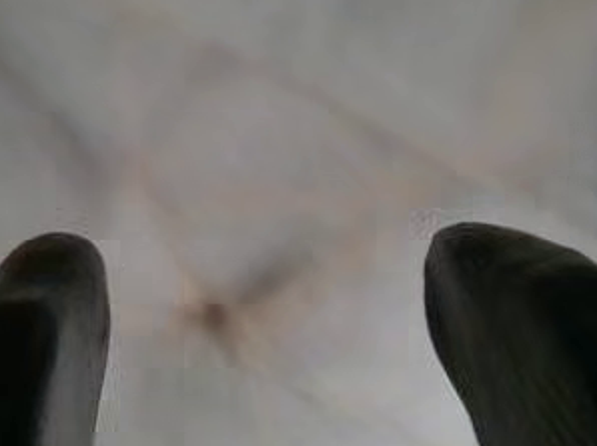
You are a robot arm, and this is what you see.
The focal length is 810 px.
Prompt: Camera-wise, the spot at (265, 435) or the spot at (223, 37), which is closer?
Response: spot at (265, 435)

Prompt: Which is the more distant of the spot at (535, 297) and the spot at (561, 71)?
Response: spot at (561, 71)

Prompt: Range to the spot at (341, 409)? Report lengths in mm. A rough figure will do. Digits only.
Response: 667

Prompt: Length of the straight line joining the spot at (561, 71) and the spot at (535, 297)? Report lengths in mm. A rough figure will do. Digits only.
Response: 778

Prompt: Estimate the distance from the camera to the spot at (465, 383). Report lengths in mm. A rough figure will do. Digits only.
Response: 97

